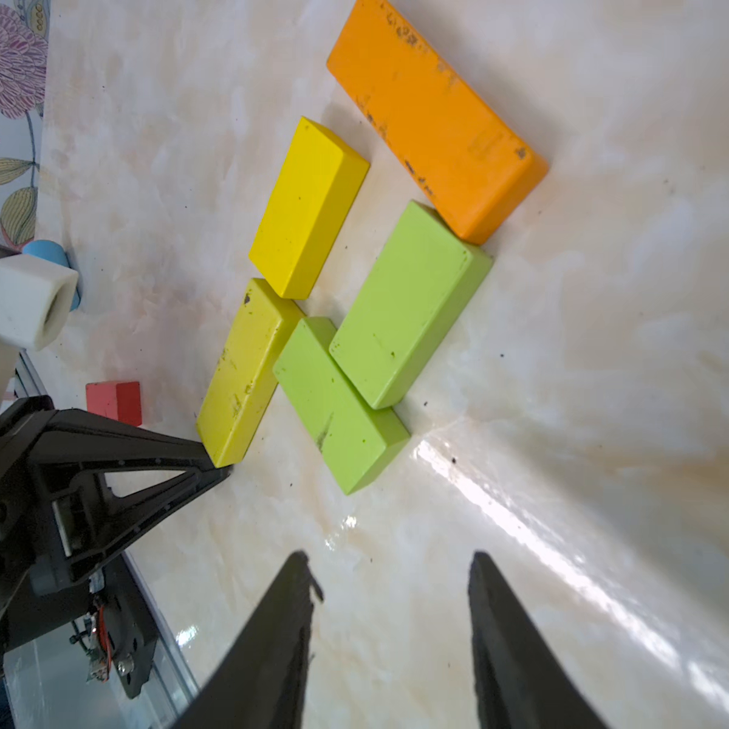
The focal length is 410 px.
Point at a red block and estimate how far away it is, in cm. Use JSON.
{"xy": [111, 398], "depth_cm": 28.5}
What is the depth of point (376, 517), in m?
0.16
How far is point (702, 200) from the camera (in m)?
0.10
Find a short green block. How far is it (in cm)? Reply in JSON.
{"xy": [427, 274], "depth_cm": 12.7}
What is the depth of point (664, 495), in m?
0.10
